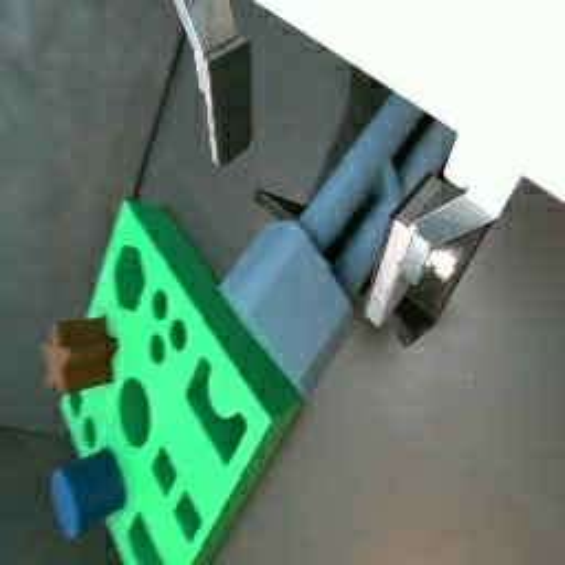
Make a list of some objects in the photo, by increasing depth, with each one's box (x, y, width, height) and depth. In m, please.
blue-gray plastic holder: [223, 95, 232, 302], 0.168 m
green shape sorter board: [62, 203, 238, 362], 0.303 m
brown star block: [42, 318, 75, 75], 0.329 m

